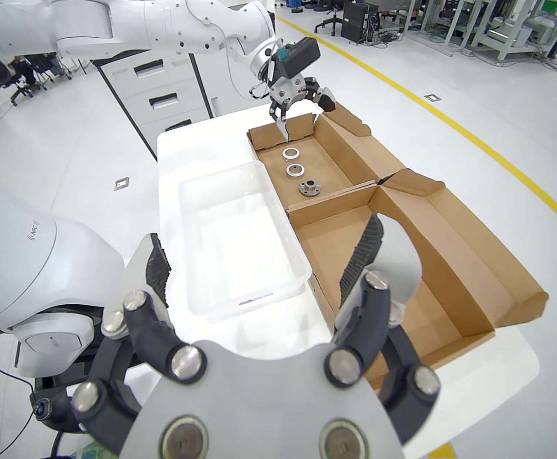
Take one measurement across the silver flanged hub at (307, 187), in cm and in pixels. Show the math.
Real size ≈ 5.4 cm
Edge pixels: (299, 187), (320, 187)
Size in the image = 320 - 299 = 21 px
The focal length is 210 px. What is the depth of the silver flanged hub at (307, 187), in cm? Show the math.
Distance = focal length · real size / size in the image = 210 · 5.4 / 21 = 54.0 cm
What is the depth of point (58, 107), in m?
2.637
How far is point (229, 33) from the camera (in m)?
0.385
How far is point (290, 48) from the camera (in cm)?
34.2
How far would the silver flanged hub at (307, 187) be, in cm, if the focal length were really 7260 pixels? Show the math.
Distance = focal length · real size / size in the image = 7260 · 5.4 / 21 = 1866.9 cm
